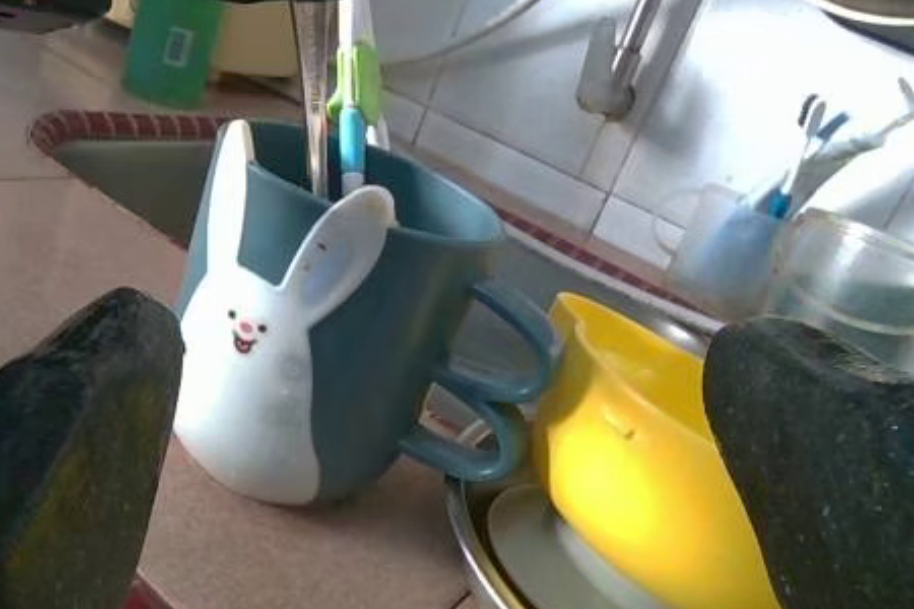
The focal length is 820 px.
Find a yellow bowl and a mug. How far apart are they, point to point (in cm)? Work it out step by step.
Yellow bowl: pixel (628, 461), depth ~ 20.0 cm
Mug: pixel (321, 309), depth ~ 19.9 cm
Gap across the image ~ 8.4 cm
Depth gap = 20.0 - 19.9 = 0.1 cm
Distance = sqrt(gap across the image**2 + depth gap**2) = sqrt(8.4**2 + 0.1**2) = 8.4 cm
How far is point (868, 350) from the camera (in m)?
0.49
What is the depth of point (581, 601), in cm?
21.3
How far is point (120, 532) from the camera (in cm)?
7.8
